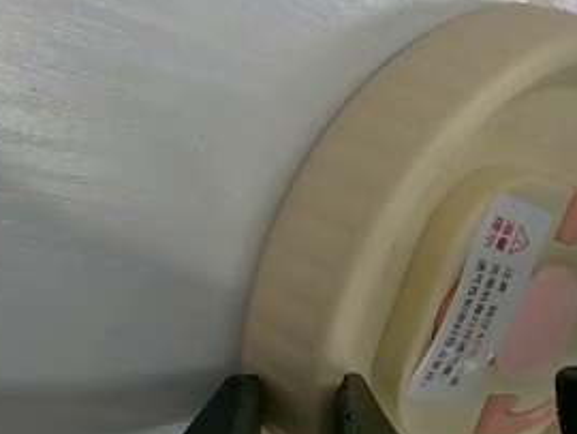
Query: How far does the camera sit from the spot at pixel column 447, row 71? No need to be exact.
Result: Approx. 0.13 m.
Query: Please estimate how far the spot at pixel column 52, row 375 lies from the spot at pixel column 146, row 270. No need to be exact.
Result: Approx. 0.02 m.
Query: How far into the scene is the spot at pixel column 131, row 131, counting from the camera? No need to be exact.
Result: Approx. 0.11 m.
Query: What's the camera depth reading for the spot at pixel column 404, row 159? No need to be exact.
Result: Approx. 0.13 m.
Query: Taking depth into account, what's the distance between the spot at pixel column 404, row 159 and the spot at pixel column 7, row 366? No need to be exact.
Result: Approx. 0.06 m.
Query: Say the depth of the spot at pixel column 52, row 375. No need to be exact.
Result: Approx. 0.12 m.
